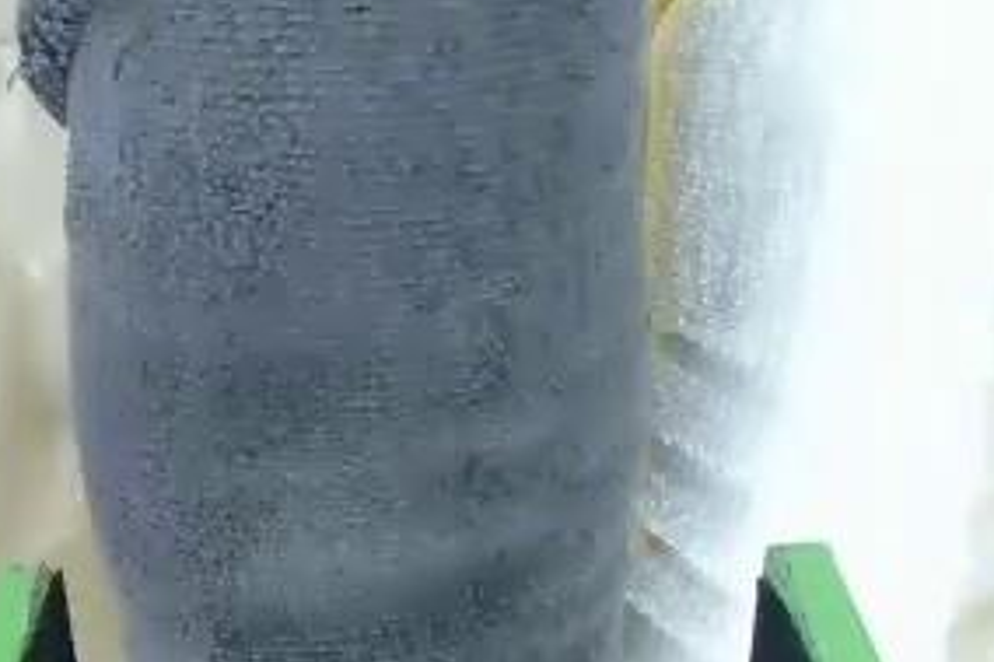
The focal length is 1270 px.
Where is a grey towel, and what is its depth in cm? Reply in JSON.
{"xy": [348, 292], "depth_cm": 13.5}
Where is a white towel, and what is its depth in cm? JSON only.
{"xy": [876, 187], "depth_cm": 16.7}
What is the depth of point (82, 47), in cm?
14.0
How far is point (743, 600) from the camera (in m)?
0.19
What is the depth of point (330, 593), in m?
0.14
